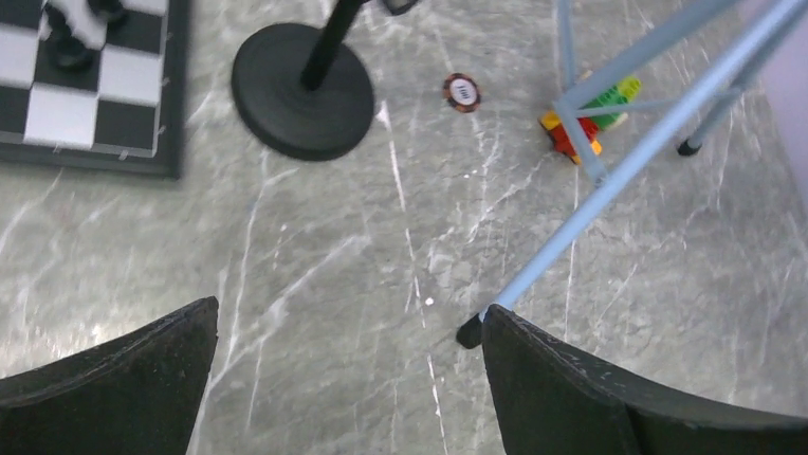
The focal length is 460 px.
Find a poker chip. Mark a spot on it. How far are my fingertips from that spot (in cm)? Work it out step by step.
Where the fingertips would meet: pixel (348, 310), depth ≈ 14.9 cm
Poker chip: pixel (459, 87), depth ≈ 42.5 cm
Forward = object depth − fingertip depth = 42.5 − 14.9 = 27.6 cm
Right of the fingertips ≈ 9.2 cm
Down from the fingertips ≈ -17.5 cm
Straight-line distance = √(forward² + right² + down²) = √(27.6² + 9.2² + (-17.5)²) = 34.0 cm
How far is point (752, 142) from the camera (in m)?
0.593
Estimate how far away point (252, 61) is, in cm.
33.7
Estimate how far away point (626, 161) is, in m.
0.285
